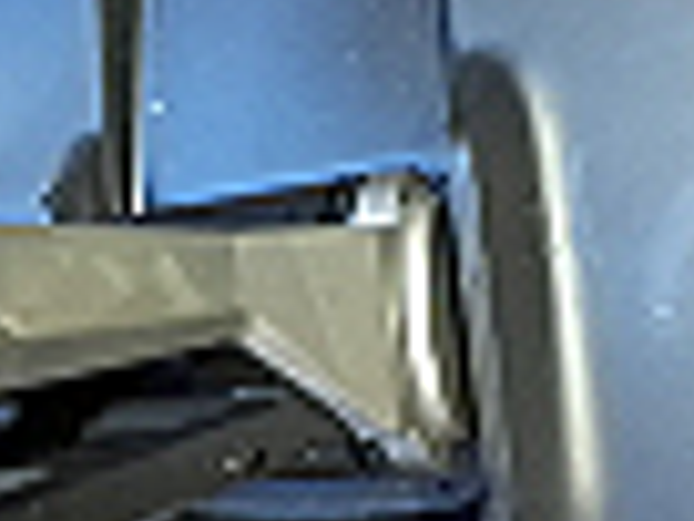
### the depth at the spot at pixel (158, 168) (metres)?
Its depth is about 0.494 m.

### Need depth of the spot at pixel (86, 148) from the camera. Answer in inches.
18.9 in.

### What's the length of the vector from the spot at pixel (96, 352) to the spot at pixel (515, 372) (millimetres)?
Approximately 245 mm.

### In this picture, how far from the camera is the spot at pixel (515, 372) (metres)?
0.394 m.

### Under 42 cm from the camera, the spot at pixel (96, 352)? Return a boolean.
True

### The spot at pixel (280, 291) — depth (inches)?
Looks like 10.6 in.

